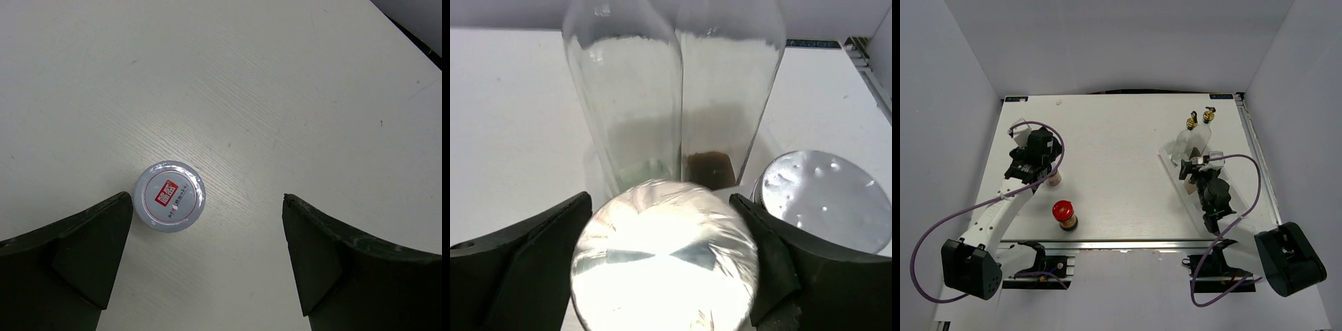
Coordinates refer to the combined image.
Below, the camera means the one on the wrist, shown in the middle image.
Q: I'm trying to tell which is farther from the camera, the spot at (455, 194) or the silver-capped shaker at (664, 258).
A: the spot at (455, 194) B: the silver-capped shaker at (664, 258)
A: A
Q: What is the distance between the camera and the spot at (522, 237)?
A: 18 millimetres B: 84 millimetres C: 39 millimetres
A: B
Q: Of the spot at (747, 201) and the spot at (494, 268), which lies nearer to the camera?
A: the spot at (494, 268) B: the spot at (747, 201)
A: A
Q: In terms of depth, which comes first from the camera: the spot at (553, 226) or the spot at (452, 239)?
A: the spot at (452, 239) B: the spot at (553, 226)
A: B
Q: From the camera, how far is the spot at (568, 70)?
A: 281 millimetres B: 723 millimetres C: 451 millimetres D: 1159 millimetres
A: C
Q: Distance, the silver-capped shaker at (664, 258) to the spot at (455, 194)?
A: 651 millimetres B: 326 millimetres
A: B
